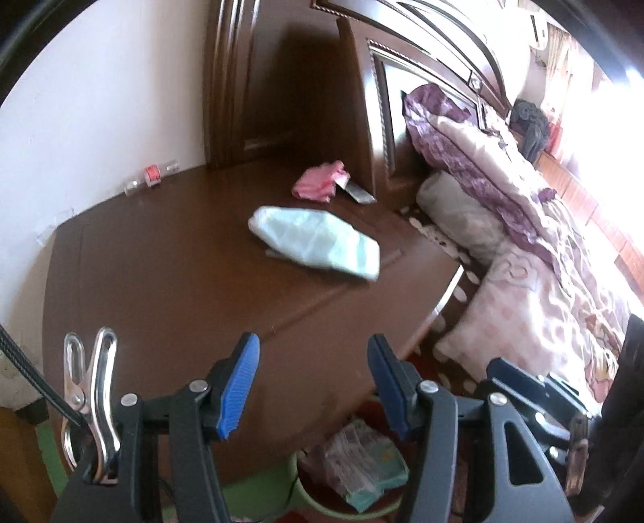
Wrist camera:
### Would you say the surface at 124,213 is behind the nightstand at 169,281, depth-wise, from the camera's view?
Yes.

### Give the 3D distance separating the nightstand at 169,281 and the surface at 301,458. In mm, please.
461 mm.

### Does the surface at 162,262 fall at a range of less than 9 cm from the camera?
No.

